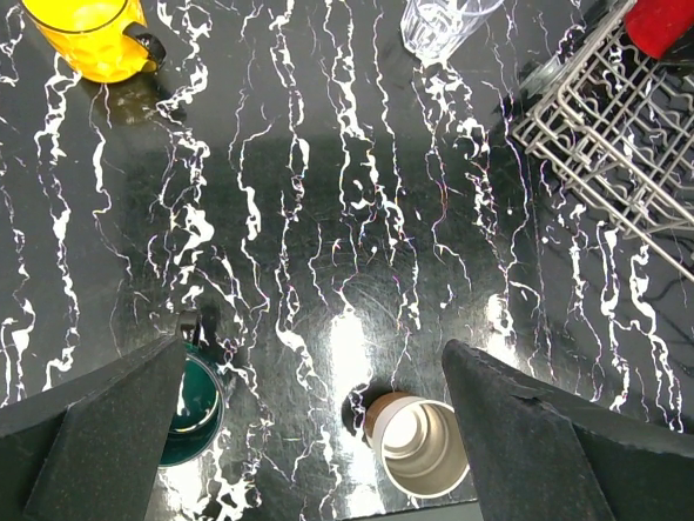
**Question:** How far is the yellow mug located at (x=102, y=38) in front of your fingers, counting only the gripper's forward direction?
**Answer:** About 31.2 centimeters along the axis.

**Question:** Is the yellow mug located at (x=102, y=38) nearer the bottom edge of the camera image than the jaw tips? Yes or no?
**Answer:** No.

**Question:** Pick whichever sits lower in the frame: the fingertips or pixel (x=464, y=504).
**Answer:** Pixel (x=464, y=504) is lower in the frame.

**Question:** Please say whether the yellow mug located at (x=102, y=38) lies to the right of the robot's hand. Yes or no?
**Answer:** No.

